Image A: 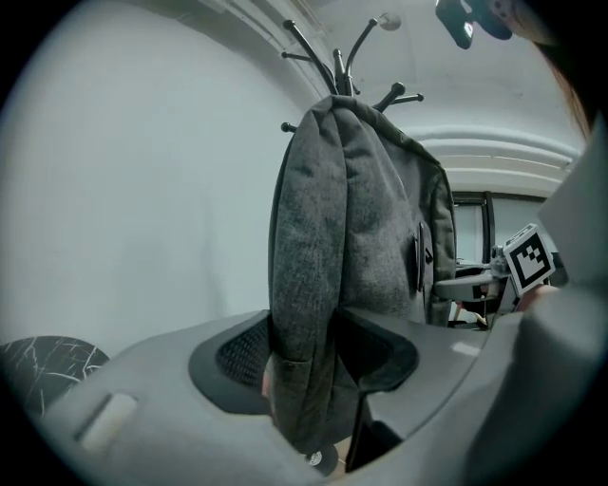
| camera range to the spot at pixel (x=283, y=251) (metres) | 0.086 |
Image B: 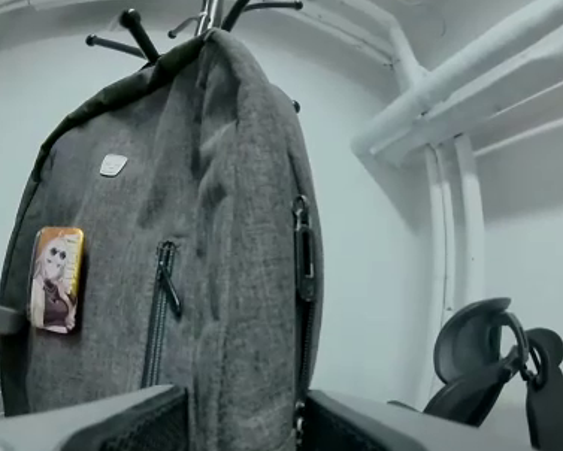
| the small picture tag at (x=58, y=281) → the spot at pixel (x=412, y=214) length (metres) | 1.693 |
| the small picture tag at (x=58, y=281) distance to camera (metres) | 0.098 |
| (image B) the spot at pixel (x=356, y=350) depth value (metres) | 1.071 |
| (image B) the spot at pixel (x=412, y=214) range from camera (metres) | 1.451 |
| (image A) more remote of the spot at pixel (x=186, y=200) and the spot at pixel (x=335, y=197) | spot at pixel (x=186, y=200) |
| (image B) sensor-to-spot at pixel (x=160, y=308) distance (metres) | 0.108 |
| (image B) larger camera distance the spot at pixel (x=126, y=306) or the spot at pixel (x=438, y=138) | spot at pixel (x=438, y=138) |
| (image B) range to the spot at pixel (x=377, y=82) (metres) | 1.597 |
